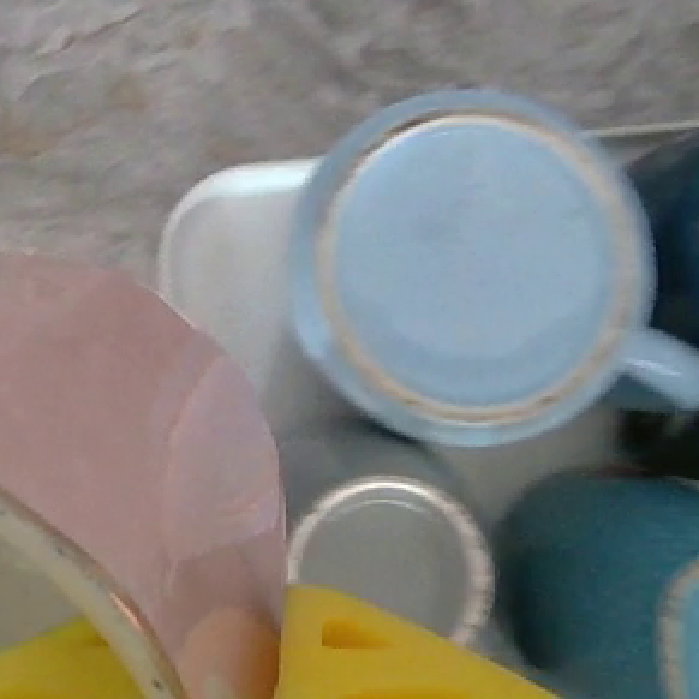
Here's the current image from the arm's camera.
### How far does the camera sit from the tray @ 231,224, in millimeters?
352 millimeters.

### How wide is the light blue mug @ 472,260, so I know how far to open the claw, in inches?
4.1 inches.

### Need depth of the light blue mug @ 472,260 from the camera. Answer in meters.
0.265 meters.

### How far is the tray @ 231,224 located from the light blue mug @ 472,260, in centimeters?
11.1 centimeters.

